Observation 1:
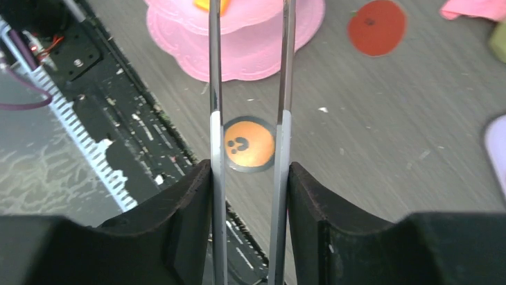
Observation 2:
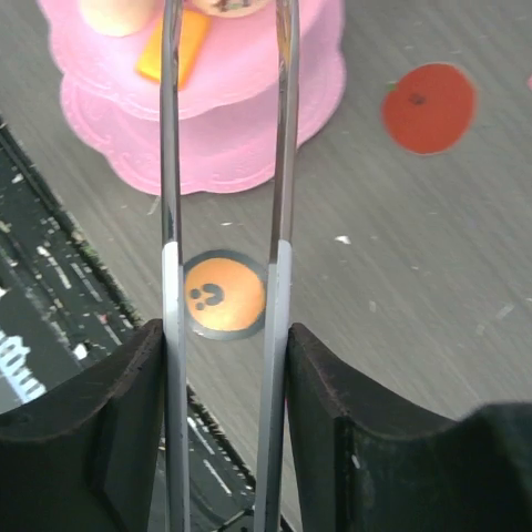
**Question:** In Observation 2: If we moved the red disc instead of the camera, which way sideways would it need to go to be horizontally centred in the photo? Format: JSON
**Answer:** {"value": "left"}

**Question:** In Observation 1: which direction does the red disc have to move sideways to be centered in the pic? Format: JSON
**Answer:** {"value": "left"}

